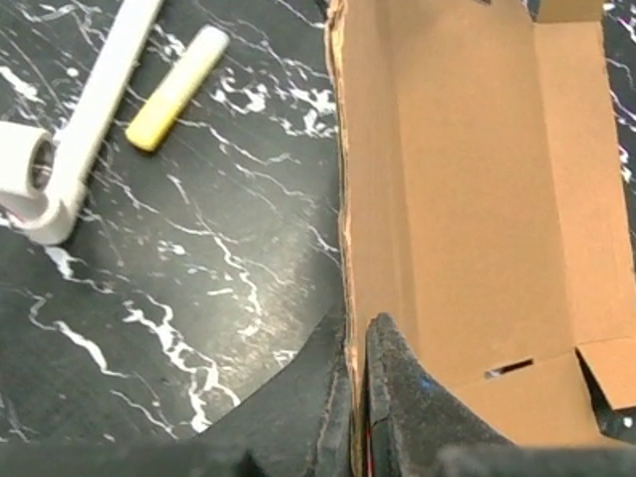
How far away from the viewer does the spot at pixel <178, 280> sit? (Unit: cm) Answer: roughly 51.8 centimeters
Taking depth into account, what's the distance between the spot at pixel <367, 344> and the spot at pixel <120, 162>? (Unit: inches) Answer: roughly 18.1 inches
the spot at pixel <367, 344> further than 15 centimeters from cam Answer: no
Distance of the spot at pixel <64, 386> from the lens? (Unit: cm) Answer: roughly 49.3 centimeters
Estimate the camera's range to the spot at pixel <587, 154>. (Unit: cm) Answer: roughly 49.3 centimeters
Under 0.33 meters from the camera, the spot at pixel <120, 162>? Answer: no
